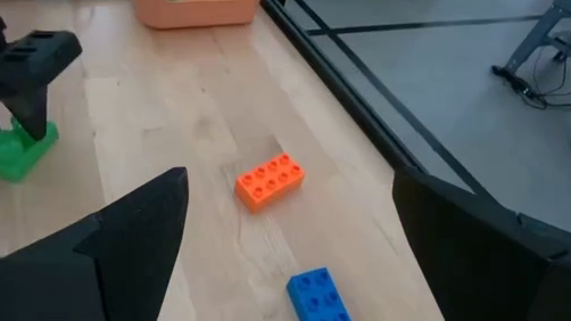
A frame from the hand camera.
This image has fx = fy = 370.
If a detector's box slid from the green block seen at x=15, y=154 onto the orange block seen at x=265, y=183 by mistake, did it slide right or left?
Right.

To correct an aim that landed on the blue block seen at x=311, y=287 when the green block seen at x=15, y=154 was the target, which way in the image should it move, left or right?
Left.

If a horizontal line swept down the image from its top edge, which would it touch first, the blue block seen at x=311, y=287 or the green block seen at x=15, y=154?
The green block.

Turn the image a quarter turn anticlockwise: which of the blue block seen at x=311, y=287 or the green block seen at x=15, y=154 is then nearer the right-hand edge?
The blue block.

